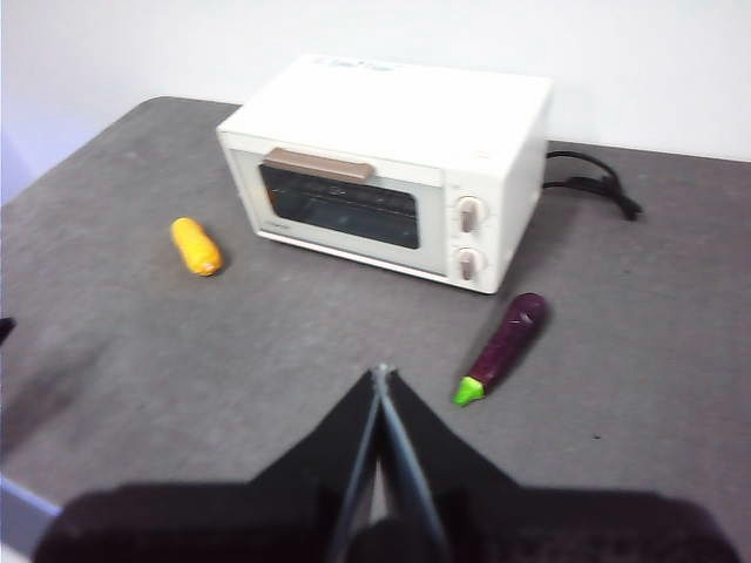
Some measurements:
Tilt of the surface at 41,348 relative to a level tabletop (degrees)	0
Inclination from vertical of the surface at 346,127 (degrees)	89
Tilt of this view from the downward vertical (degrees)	43
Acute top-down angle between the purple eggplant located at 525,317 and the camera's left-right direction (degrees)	53
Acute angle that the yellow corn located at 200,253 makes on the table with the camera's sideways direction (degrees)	55
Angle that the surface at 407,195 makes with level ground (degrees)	86
